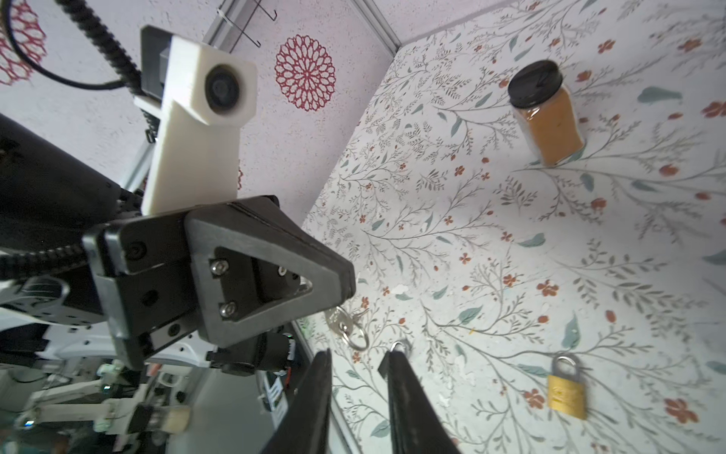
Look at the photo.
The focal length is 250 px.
- the brass padlock seen at x=565, y=396 left or right of hand: right
- tool tip to the brass padlock seen at x=565, y=396 along axis (cm): 6.2
- Wrist-cam up/down from the gripper's centerline toward the brass padlock seen at x=565, y=396: down
